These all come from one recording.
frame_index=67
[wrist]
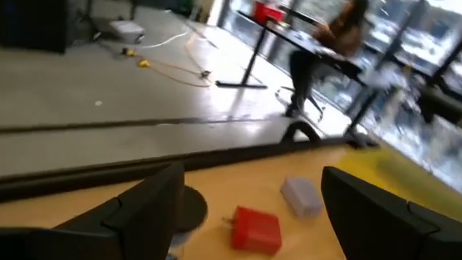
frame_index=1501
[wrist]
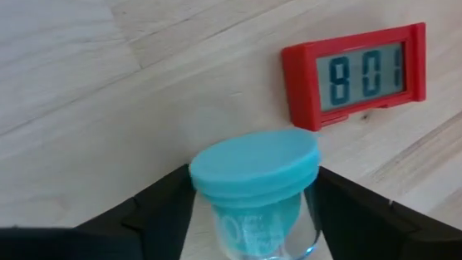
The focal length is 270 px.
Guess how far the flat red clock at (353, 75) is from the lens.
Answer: 0.11 metres
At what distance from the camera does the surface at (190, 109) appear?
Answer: 0.10 metres
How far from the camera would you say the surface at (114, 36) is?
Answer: 0.09 metres
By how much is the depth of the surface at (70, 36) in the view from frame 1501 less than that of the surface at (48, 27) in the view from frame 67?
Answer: 2.08 metres
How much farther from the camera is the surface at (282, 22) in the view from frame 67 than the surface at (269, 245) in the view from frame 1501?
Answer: 2.52 metres
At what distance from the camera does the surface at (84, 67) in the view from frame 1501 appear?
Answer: 0.09 metres
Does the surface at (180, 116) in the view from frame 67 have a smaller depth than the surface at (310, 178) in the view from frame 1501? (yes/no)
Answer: no
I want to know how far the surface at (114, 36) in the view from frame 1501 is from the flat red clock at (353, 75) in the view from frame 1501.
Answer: 0.09 metres
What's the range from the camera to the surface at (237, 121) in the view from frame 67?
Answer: 2.43 metres
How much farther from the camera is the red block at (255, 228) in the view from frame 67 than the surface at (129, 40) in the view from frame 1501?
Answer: 0.23 metres
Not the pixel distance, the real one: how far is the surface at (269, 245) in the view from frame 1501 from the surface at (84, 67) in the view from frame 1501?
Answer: 0.08 metres
